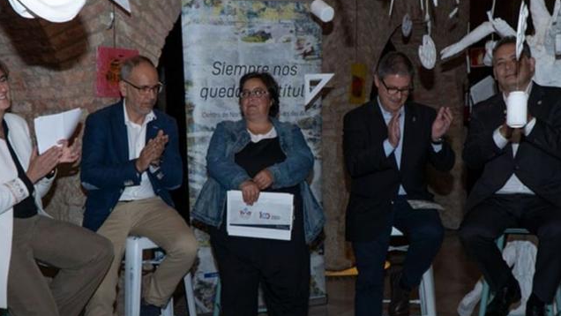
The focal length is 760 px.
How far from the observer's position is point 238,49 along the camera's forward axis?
15.7 ft

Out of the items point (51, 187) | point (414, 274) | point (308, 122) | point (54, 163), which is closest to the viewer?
point (54, 163)

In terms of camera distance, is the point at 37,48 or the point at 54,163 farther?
the point at 37,48

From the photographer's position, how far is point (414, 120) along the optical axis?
374cm

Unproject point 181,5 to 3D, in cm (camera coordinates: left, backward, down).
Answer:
(61, -466, -94)

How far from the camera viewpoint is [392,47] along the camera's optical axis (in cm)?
873

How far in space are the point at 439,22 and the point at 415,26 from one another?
29 centimetres

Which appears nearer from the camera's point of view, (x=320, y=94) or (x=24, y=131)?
(x=24, y=131)

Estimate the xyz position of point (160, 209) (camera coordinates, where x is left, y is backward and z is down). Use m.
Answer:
(0.58, -3.69, 0.25)

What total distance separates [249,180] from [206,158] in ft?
0.98

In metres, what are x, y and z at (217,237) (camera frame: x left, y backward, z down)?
(0.30, -3.55, 0.37)

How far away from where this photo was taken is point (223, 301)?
3522 mm

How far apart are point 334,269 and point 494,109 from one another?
292 cm

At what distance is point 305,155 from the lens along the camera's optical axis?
3.59 metres

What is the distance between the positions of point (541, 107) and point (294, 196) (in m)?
1.25

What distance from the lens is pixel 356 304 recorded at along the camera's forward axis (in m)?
3.71

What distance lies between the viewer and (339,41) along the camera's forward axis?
6240mm

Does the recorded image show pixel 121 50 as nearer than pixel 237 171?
No

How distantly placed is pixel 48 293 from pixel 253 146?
116 centimetres

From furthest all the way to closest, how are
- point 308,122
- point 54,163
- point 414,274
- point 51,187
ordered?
point 308,122
point 51,187
point 414,274
point 54,163

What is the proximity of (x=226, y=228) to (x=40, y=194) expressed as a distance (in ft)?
2.79

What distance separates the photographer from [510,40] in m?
3.57

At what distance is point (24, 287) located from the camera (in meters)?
2.98
